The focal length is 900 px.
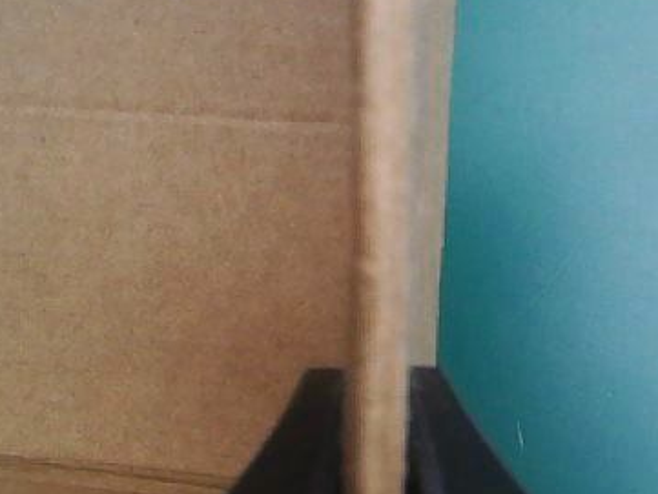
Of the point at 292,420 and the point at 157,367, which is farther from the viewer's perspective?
the point at 157,367

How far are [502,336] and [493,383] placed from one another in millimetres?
18

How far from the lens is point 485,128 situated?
358 millimetres

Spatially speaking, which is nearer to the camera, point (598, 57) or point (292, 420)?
point (292, 420)

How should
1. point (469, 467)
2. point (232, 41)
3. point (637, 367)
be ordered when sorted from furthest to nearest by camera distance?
1. point (637, 367)
2. point (232, 41)
3. point (469, 467)

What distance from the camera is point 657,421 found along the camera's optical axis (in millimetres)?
323

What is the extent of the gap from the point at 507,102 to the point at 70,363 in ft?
0.75

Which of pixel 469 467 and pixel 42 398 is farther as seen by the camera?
pixel 42 398

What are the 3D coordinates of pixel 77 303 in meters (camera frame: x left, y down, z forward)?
(0.049, 0.011, 0.181)

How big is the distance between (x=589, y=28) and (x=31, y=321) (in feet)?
0.85

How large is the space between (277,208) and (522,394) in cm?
19.2

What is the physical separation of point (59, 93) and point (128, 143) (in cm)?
1.6

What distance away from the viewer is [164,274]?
0.18 metres

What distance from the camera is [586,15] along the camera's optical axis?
13.98 inches

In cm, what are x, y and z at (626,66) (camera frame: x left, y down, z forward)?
(-11.7, -7.1, 34.7)

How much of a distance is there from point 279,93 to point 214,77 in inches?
0.50

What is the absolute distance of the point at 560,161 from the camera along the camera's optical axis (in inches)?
13.70

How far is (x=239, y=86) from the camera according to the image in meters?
0.17

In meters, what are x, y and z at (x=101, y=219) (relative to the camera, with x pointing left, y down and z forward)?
(0.044, -0.005, 0.177)

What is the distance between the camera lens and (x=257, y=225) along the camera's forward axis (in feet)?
0.58

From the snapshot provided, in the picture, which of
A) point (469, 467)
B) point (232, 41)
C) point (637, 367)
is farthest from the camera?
point (637, 367)

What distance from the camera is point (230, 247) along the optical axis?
0.585 ft

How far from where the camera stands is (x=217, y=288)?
0.591 feet
